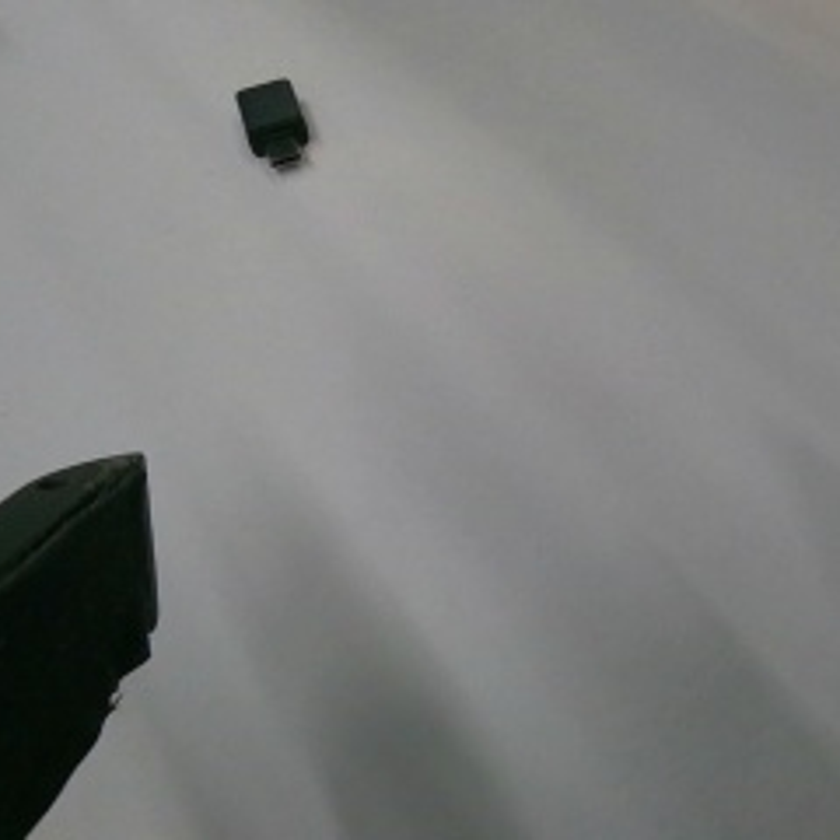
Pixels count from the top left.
The real width of the small black adapter is roughly 0.6 inches.
